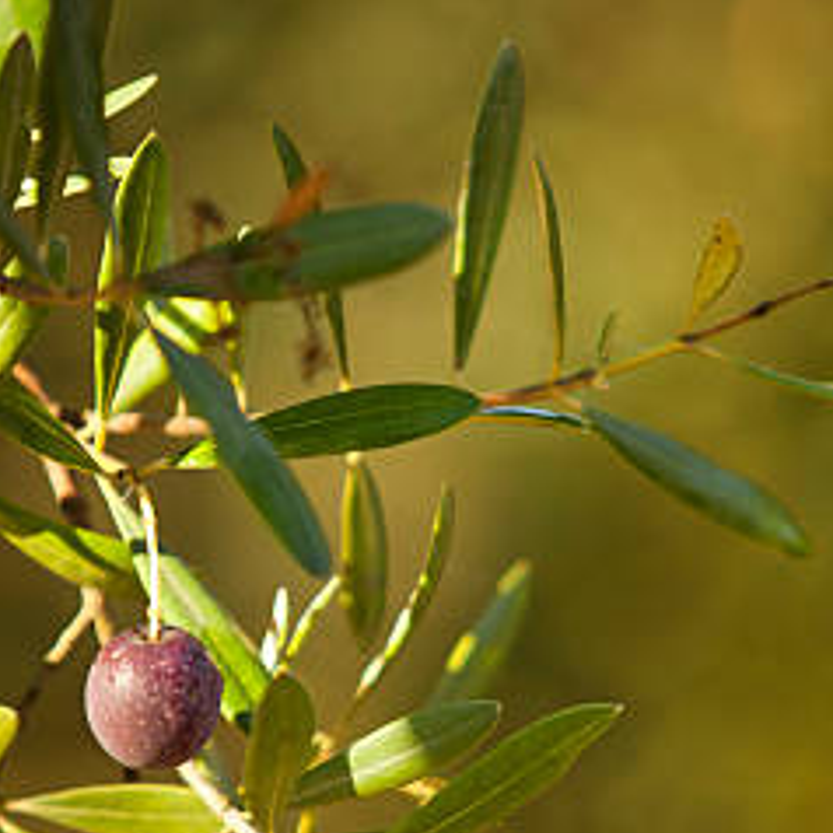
Looking at the spot at pixel (x=120, y=568) and the spot at pixel (x=313, y=236), what sits nearer the lens is the spot at pixel (x=313, y=236).
The real-world distance between the narrow green leaf near (x=488, y=190) and the spot at pixel (x=425, y=764) is approximately 3.1 inches.
From the viewpoint of this photo, the dark purple olive near (x=152, y=698) is 13.6 inches away.
Checking the spot at pixel (x=425, y=764) against the spot at pixel (x=313, y=260), the farther from the camera turns out to be the spot at pixel (x=425, y=764).
The direct distance between the dark purple olive near (x=152, y=698) and the thin stem near (x=705, y=334) works out to 3.6 inches.
As far as I can tell, the thin stem near (x=705, y=334) is 14.8 inches from the camera.
From the lens, the narrow green leaf near (x=488, y=190) is about 14.4 inches away.
